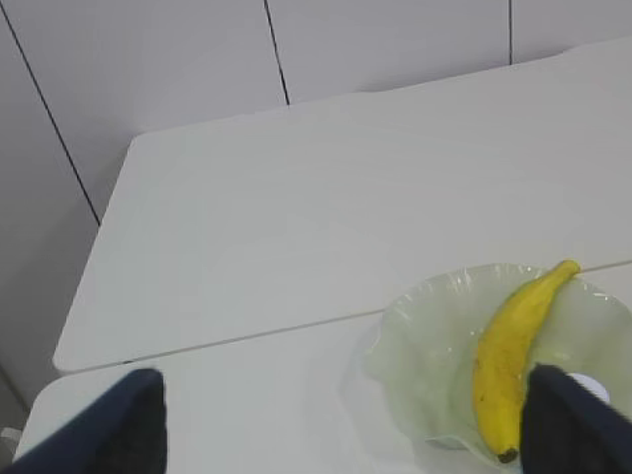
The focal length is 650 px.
Where along the depth axis is point (234, 187), counting from the camera, in inches? Leave out the unit. -> 37.3
What's the distance from my viewpoint to point (339, 445), in inches? Leave out the unit. -> 21.1
the camera and point (126, 321) less than 20 inches apart? -> No
Could you estimate how far point (424, 69) is from the camera, in inches? Leave out the unit. -> 45.3
Compared to point (201, 19), how much farther from the lens is point (13, 339), in inches? Leave out the unit. -> 13.7
How far away does point (199, 438) sit from the point where this was shot, in inches? Leave out the unit. -> 22.4
